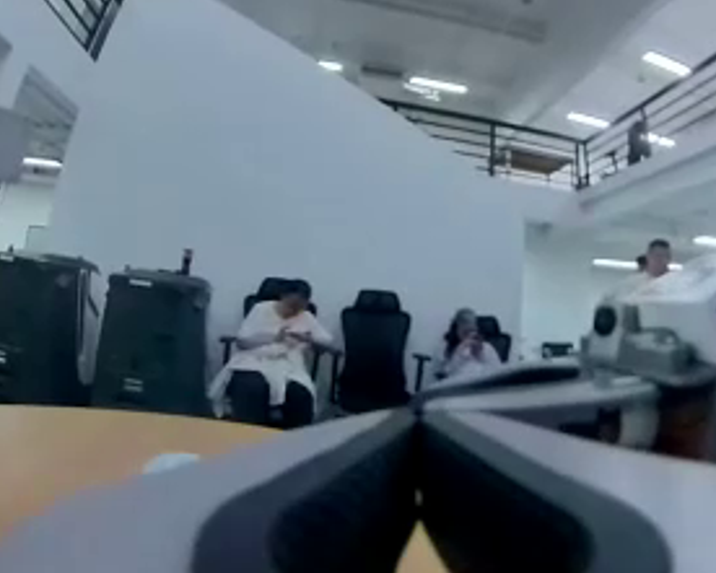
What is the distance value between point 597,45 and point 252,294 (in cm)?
481.4

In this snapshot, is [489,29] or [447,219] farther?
[489,29]

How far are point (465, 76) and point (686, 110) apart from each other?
379.5cm

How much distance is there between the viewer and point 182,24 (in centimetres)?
261.7

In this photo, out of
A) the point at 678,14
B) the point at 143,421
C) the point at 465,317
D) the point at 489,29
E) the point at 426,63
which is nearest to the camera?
the point at 143,421

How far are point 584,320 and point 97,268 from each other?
5.93 meters

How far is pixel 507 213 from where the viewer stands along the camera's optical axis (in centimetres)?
285.9

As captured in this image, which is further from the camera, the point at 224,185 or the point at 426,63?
the point at 426,63

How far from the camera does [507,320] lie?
275.0 centimetres

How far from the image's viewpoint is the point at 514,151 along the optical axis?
4514 millimetres

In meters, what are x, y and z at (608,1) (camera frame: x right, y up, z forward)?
(2.957, 3.316, 3.316)

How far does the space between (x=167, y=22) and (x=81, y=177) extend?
1.44m

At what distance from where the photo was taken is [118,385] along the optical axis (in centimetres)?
186.8

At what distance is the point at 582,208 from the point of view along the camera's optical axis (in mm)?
4285

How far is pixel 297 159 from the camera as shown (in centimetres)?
267.0

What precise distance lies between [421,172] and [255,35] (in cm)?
172.4

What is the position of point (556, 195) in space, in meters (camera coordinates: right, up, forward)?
(2.443, 1.075, 4.353)

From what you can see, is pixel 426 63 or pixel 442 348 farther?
pixel 426 63

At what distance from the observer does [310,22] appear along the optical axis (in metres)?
5.08

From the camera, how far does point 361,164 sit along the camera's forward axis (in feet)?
8.96

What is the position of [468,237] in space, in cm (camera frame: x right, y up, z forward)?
(81.5, 35.5, 280.0)

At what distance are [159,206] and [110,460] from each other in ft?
7.88

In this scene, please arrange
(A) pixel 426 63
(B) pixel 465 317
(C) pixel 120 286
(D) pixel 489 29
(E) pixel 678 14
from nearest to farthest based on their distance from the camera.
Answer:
(C) pixel 120 286 → (B) pixel 465 317 → (E) pixel 678 14 → (D) pixel 489 29 → (A) pixel 426 63
